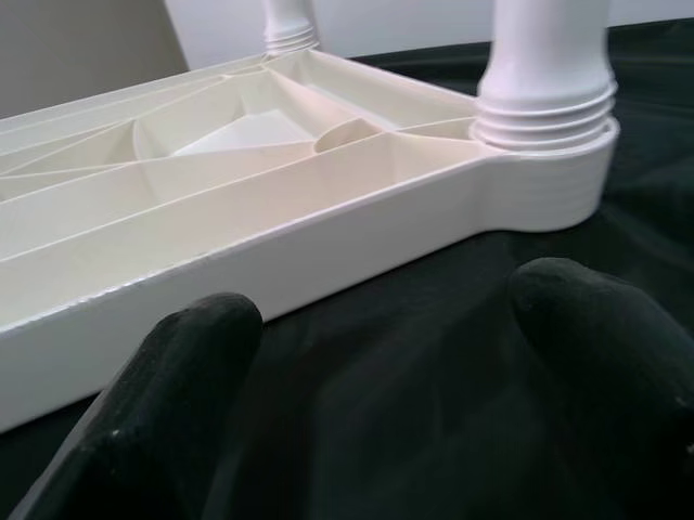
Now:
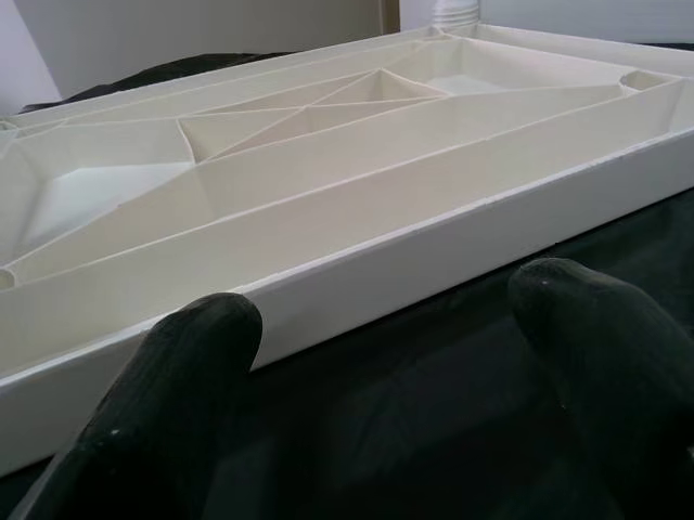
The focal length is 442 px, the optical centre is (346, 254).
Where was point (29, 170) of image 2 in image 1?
out of view
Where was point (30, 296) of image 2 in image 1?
out of view
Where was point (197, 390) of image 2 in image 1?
on the gripper
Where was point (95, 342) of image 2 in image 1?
out of view
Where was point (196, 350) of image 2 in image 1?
on the gripper
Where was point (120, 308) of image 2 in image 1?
out of view
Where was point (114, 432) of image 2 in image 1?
on the gripper
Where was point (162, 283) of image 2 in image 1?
out of view
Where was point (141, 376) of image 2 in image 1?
on the gripper
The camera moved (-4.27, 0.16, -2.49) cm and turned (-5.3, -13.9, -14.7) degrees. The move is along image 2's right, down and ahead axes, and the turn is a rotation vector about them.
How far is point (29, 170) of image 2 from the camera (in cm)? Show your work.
Match in image 1: out of view, so can't triangulate
Depth ≈ 25.3 cm
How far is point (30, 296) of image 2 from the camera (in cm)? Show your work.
Match in image 1: out of view, so can't triangulate
Depth ≈ 11.1 cm
